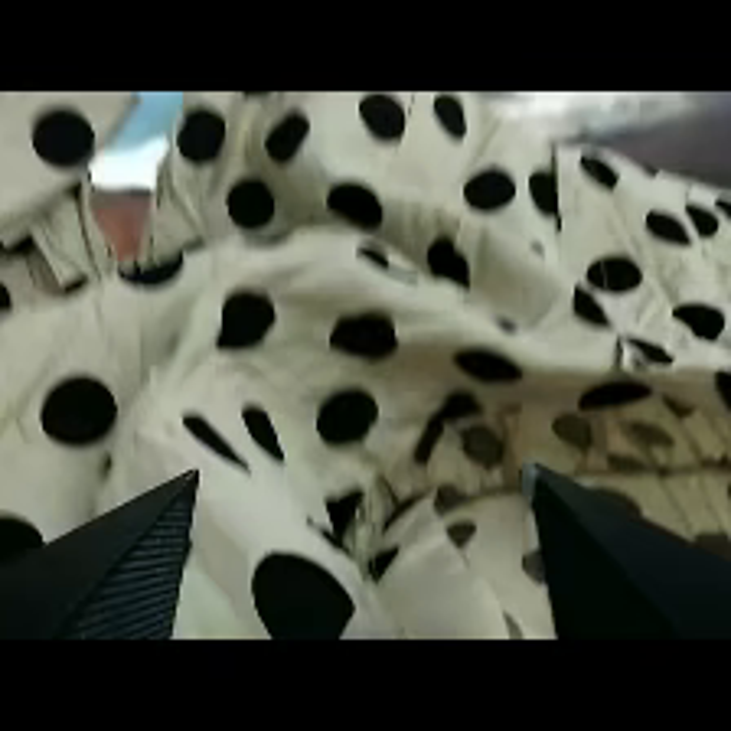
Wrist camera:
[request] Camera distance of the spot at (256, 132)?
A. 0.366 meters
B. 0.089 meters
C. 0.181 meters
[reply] A
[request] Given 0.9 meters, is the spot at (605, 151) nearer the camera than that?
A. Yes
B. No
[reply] A
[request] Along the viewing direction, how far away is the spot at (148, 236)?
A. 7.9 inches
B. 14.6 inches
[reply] B
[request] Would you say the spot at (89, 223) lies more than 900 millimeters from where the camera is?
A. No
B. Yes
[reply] A
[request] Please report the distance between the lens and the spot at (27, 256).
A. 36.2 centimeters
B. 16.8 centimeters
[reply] A
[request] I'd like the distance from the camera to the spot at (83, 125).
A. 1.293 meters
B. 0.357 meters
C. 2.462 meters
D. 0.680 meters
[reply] B
